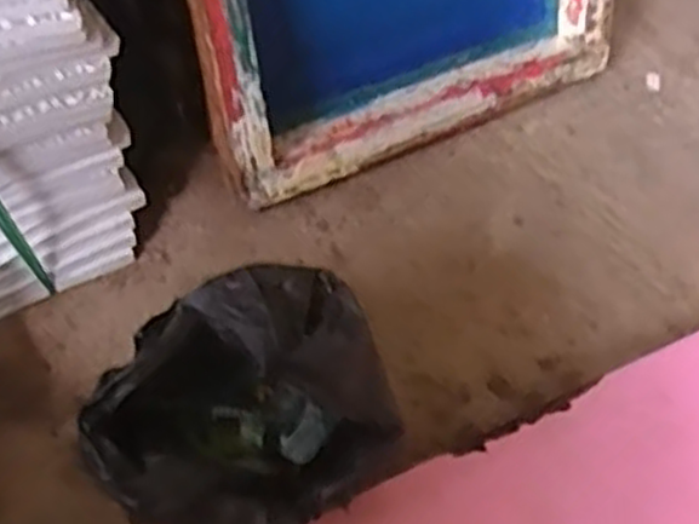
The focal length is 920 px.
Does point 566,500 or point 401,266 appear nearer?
point 566,500

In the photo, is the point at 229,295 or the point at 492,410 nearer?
the point at 229,295

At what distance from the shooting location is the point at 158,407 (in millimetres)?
575

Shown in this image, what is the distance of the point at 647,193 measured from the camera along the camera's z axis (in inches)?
30.95

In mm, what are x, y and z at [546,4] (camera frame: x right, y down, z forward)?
(172, -224, 803)

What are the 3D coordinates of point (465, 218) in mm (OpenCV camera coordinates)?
(96, -36, 763)

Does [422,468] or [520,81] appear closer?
[422,468]

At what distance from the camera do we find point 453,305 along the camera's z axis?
0.719 meters

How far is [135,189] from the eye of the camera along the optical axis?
2.282 ft

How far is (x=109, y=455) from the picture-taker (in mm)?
510

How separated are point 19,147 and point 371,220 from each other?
0.283 meters

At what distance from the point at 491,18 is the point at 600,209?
0.623 ft

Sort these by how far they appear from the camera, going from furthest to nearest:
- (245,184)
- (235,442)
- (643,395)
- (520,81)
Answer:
(520,81)
(245,184)
(643,395)
(235,442)

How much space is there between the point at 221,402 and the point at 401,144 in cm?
28.1

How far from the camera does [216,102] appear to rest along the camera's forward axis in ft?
2.203

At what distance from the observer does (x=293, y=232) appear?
29.30 inches

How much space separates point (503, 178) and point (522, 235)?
0.057 m

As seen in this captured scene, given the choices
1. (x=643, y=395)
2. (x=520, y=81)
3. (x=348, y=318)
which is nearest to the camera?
(x=348, y=318)

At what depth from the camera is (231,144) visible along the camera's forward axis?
687 mm

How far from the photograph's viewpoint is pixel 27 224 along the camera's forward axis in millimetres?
652

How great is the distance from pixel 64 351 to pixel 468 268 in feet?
1.038

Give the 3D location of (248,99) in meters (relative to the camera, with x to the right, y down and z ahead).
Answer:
(-0.073, -0.118, 0.674)

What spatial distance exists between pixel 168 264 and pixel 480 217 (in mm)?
257
